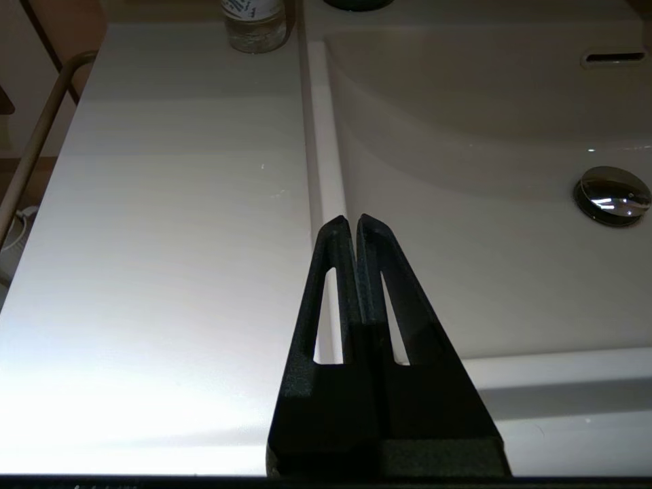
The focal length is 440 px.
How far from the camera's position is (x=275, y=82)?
45.5 cm

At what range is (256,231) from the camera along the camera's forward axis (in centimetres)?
33.7

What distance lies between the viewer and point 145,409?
24.9 centimetres

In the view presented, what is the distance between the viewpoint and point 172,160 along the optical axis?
1.238 ft

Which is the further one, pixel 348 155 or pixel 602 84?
pixel 602 84

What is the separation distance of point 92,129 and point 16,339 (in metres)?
0.206

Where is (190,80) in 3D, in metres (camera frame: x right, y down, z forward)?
(-0.140, -0.168, 0.449)

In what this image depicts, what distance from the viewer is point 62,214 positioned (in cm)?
33.2

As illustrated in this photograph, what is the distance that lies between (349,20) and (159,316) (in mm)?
327

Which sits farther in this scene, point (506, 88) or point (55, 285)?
point (506, 88)

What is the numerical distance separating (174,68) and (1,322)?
0.303 meters

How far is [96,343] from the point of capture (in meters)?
0.273

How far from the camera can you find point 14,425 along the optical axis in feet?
0.790

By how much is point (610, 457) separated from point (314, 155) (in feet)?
0.866

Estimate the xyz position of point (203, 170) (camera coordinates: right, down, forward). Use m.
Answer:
(-0.105, -0.063, 0.373)

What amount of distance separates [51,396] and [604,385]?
308 millimetres

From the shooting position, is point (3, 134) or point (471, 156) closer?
point (471, 156)

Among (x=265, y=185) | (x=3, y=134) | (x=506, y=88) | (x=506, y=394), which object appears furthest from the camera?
(x=3, y=134)

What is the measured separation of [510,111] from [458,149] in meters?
0.067

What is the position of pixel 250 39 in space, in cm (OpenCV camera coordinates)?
(-8.1, -22.0, 47.0)

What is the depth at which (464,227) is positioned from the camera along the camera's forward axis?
0.426 metres

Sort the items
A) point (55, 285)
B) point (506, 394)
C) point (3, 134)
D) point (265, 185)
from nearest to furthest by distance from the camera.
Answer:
point (506, 394) < point (55, 285) < point (265, 185) < point (3, 134)

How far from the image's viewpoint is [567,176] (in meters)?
0.485
